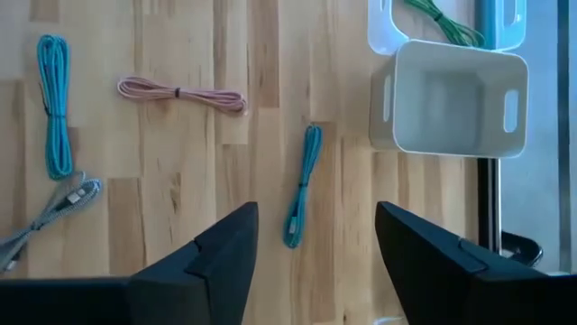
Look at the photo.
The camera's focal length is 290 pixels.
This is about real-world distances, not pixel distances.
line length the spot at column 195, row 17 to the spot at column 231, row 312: 40.4 cm.
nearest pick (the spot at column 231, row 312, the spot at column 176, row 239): The spot at column 231, row 312.
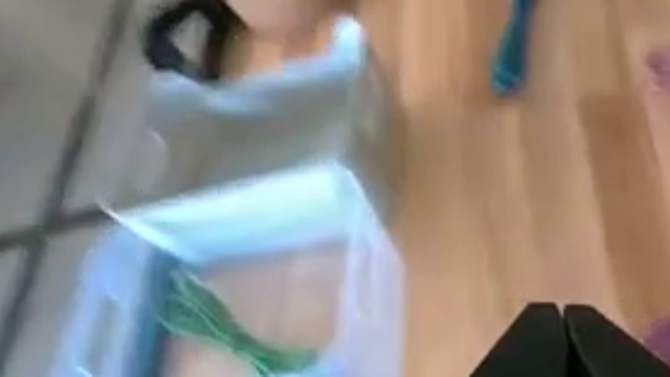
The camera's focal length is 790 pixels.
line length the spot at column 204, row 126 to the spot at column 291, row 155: 8.2 cm.
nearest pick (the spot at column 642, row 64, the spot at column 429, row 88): The spot at column 642, row 64.
